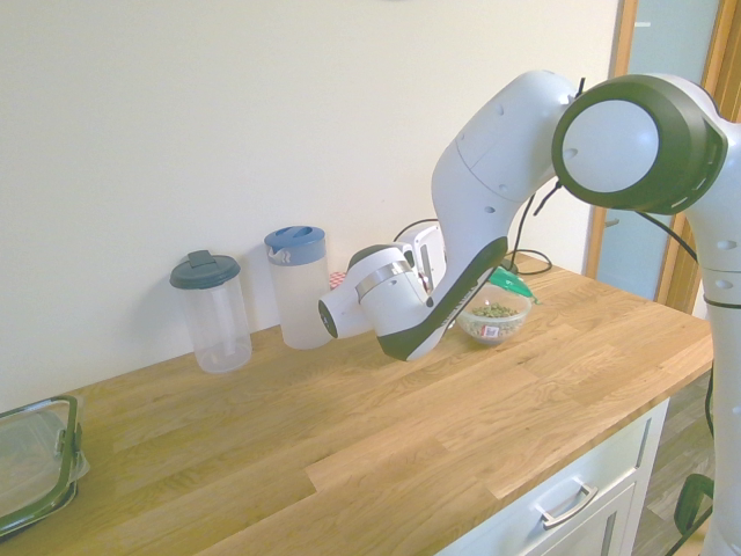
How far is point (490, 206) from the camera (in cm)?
50.0
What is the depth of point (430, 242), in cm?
82.5
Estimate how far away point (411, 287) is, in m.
0.662
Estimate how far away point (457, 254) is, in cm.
54.3
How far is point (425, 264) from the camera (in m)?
0.827
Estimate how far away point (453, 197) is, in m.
0.513
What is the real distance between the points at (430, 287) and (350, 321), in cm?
19.2
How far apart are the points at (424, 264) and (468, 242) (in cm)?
29.8
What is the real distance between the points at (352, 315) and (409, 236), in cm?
19.0
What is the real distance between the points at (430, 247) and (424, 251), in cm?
1.5
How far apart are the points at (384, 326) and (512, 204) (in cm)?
25.3
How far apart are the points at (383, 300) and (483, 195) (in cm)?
22.8
